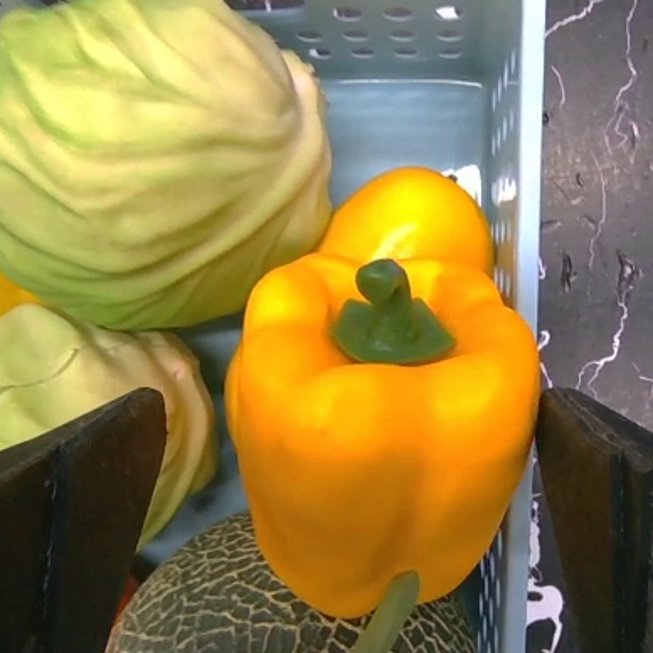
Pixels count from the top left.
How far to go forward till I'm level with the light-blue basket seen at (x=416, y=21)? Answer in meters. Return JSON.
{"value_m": 0.111}
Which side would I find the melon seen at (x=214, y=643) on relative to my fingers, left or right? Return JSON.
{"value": "left"}
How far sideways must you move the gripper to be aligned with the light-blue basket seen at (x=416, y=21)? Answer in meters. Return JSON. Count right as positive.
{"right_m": 0.019}
